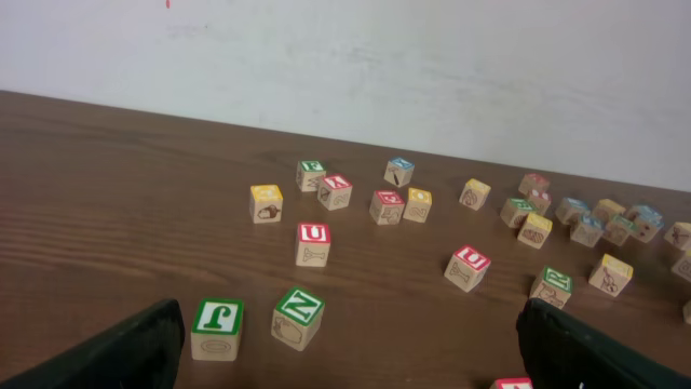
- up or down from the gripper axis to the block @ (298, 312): down
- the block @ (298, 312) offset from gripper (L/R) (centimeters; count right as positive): -4
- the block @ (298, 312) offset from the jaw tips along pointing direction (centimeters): 12
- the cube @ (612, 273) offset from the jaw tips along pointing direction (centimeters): 24
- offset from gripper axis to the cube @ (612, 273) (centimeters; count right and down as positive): 30, 18
